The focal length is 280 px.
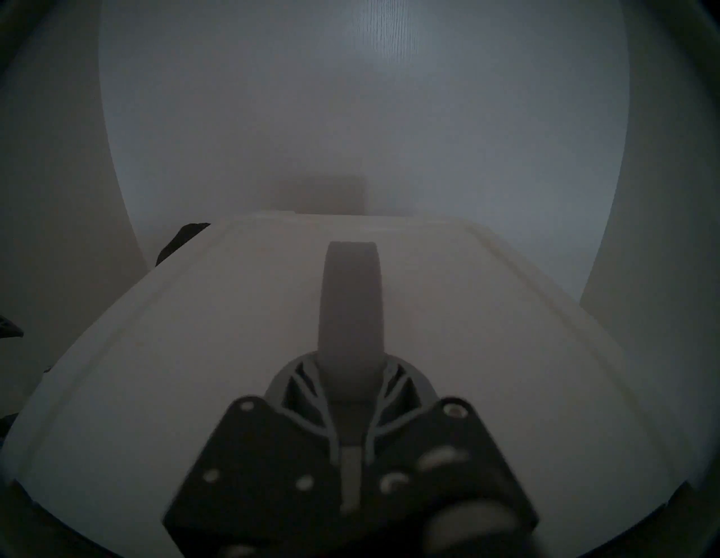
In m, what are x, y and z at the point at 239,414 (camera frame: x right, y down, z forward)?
(-0.033, 0.040, 0.074)

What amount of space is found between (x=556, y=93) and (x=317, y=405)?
55.2 centimetres

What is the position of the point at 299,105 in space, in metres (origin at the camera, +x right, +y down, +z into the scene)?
(-0.087, -0.263, 0.402)

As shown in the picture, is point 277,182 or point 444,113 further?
point 277,182

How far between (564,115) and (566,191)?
13.3cm

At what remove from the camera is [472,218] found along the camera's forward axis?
477 mm

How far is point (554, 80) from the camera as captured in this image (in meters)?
0.358

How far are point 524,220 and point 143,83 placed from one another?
71.4 centimetres

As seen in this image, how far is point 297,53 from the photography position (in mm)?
364

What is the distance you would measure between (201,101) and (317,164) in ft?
0.712

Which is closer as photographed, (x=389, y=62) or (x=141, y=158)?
(x=389, y=62)

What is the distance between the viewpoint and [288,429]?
0.069 metres

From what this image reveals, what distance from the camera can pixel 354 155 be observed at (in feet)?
1.431

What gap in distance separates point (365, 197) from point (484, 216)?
0.216m

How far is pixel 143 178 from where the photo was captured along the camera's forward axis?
0.458 m

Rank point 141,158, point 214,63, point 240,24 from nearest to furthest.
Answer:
point 240,24, point 214,63, point 141,158

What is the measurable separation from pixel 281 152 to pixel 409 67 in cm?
23.8

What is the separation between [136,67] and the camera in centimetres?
35.8

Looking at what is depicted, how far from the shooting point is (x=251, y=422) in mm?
71

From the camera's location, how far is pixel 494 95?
38.1 cm

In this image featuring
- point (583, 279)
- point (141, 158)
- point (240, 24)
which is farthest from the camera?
point (583, 279)

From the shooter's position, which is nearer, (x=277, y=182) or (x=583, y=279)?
(x=277, y=182)

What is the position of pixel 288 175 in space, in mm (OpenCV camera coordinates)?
(-115, -171, 456)
